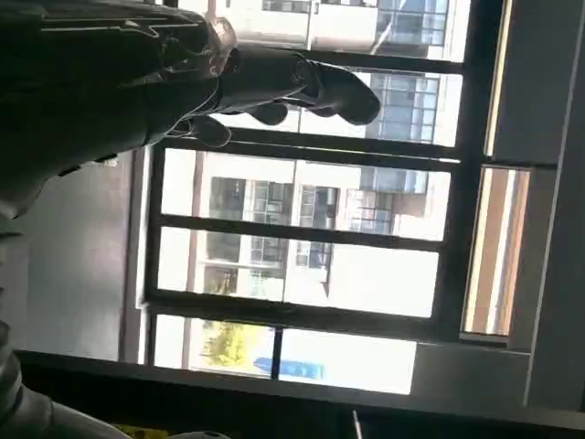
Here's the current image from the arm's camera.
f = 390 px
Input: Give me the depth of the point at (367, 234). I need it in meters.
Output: 2.72 m
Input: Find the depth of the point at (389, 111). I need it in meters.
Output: 2.70 m
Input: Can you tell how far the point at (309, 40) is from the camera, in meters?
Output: 2.73 m
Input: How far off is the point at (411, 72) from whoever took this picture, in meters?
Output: 2.66 m
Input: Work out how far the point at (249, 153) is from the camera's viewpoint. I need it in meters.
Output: 2.78 m
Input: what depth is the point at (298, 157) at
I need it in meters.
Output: 2.74 m
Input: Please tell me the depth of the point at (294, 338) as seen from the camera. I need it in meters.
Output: 2.73 m
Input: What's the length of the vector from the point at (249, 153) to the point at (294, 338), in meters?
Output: 1.34 m
